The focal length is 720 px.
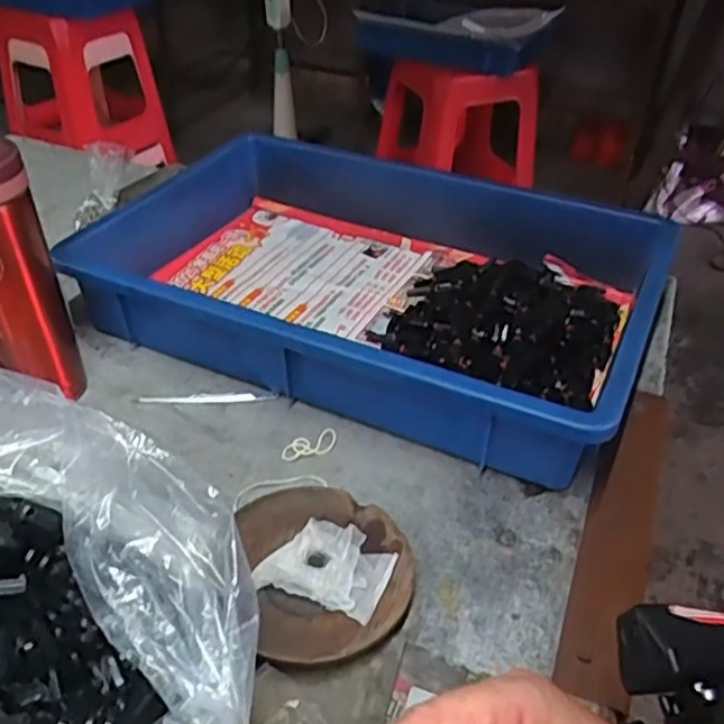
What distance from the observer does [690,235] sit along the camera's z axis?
7.176 feet

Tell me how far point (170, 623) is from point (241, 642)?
3.4 cm

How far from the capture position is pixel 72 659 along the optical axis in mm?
314

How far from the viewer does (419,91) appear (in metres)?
1.965

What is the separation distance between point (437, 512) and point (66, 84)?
1987mm

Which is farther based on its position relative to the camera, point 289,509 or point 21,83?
point 21,83

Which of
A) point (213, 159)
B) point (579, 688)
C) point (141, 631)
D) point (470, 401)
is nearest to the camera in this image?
point (141, 631)

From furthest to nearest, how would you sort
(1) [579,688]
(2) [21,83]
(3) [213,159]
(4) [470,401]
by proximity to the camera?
1. (2) [21,83]
2. (3) [213,159]
3. (4) [470,401]
4. (1) [579,688]

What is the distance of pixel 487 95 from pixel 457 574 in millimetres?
1706

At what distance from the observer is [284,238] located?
72.3cm

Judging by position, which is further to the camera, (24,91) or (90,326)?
(24,91)

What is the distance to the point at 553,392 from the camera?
531 mm

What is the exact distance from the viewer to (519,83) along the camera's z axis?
184.4 cm

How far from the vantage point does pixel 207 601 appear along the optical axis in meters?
0.305

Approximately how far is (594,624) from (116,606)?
25.3cm

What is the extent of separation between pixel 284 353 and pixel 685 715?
309 millimetres

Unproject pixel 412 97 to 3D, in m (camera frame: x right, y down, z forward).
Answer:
(0.138, -0.725, 1.986)

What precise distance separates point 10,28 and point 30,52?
0.089 m

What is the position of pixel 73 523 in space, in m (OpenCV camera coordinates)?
(-0.126, 0.070, 0.307)

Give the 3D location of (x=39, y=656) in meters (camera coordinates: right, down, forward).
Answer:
(-0.143, 0.131, 0.311)

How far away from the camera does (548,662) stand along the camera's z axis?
1.228 ft

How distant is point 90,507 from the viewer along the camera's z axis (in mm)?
311

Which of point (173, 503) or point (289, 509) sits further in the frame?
point (289, 509)
